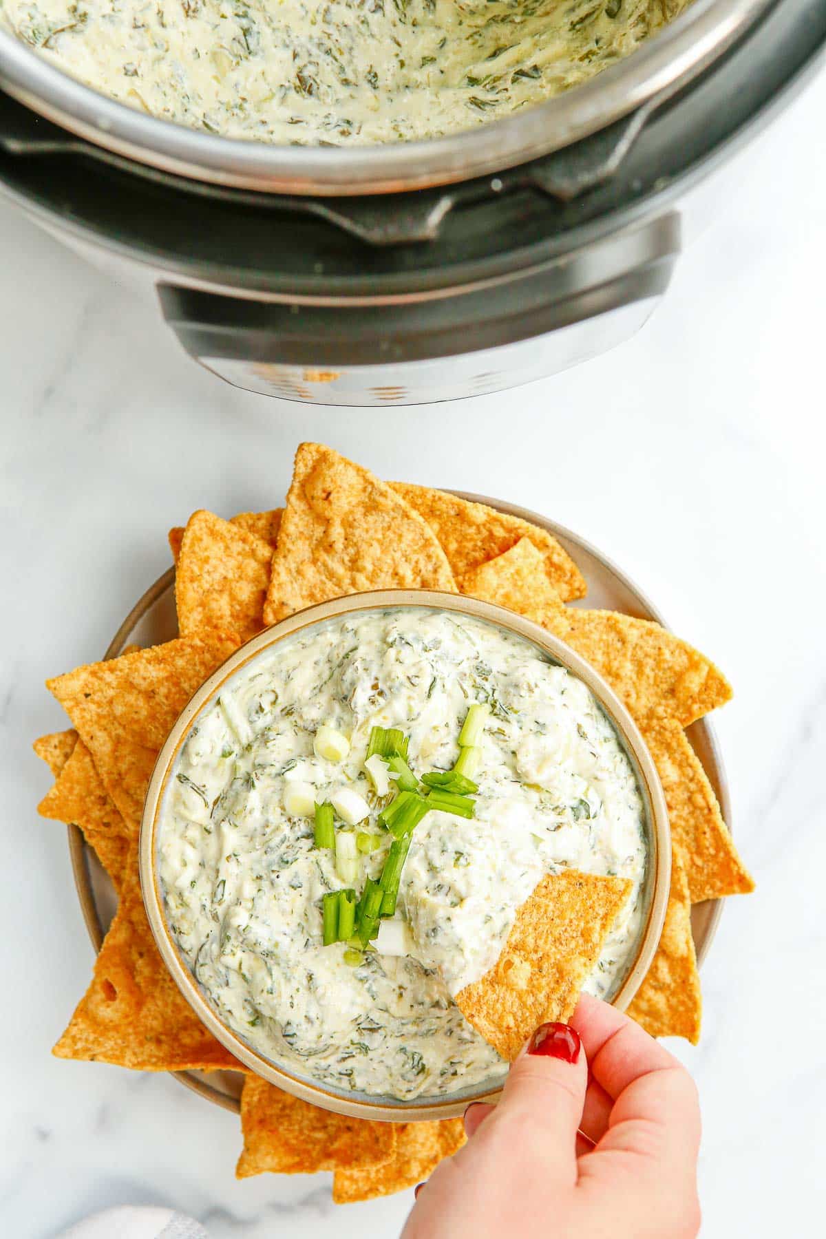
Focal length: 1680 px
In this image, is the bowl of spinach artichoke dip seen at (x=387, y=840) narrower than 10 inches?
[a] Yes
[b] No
a
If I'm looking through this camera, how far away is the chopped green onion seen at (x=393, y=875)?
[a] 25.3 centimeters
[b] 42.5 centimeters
b
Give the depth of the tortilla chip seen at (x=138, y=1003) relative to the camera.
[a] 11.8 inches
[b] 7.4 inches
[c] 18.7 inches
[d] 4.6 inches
c
